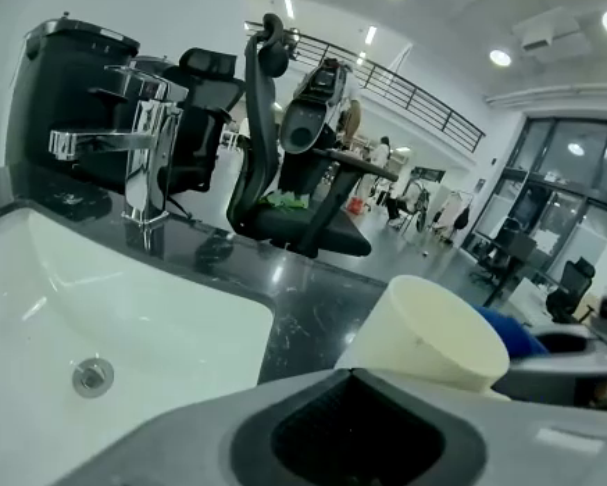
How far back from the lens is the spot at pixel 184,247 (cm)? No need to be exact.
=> 25
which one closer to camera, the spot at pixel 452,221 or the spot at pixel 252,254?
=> spot at pixel 252,254
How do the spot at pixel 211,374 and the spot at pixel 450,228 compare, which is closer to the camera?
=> spot at pixel 211,374
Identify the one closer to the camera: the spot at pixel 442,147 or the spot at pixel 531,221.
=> spot at pixel 531,221
